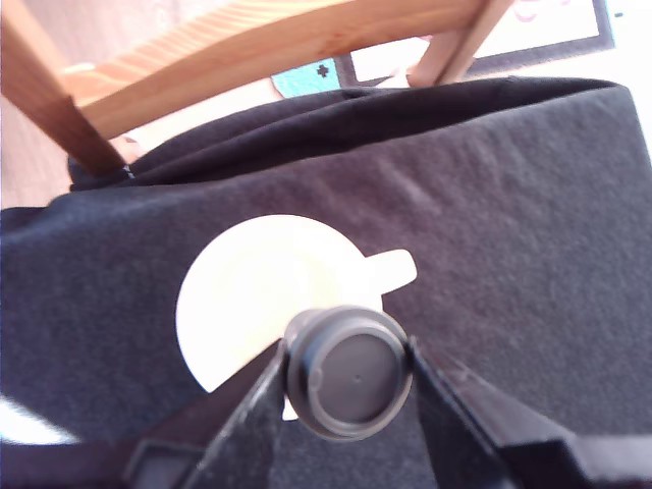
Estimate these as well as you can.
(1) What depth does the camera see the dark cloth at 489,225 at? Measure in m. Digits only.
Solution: 0.294
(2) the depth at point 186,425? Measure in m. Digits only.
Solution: 0.084
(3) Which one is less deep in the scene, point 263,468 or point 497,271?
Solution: point 263,468
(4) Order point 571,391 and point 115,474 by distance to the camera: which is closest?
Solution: point 115,474
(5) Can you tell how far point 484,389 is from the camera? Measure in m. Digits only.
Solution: 0.095
